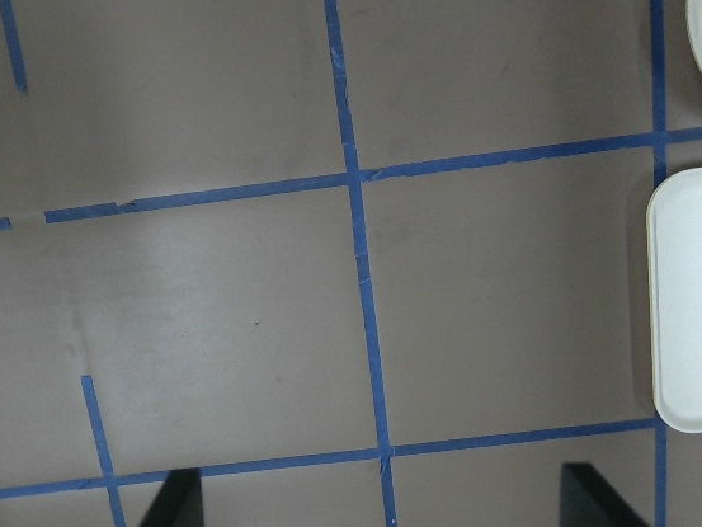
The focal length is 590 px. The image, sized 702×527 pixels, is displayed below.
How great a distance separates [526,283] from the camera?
0.484 meters

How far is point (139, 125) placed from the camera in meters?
0.454

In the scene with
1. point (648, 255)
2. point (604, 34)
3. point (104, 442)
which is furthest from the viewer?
point (104, 442)

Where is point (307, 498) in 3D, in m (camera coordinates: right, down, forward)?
(-0.038, 0.209, 0.524)

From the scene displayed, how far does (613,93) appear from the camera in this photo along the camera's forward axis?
1.487 ft

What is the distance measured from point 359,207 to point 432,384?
162 mm

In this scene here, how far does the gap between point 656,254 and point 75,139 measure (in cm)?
46.7

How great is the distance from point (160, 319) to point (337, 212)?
17.2cm

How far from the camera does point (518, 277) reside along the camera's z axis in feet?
1.583

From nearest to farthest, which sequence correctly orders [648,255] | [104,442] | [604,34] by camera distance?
[604,34] → [648,255] → [104,442]

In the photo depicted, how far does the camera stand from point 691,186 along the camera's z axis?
0.466 meters

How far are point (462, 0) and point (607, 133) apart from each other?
0.150 metres

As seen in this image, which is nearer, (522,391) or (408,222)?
(408,222)

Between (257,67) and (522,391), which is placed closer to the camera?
(257,67)

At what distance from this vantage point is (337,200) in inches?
18.42

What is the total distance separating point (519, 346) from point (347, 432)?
0.164 meters

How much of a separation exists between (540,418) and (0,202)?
48.0 centimetres

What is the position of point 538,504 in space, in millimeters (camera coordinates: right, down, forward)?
(166, 214, 526)

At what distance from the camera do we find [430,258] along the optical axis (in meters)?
0.479

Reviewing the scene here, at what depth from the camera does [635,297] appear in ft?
1.598

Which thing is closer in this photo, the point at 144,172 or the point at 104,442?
the point at 144,172

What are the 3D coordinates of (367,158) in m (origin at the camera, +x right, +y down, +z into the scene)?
(0.013, -0.082, 0.461)

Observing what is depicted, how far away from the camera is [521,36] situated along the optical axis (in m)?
0.444
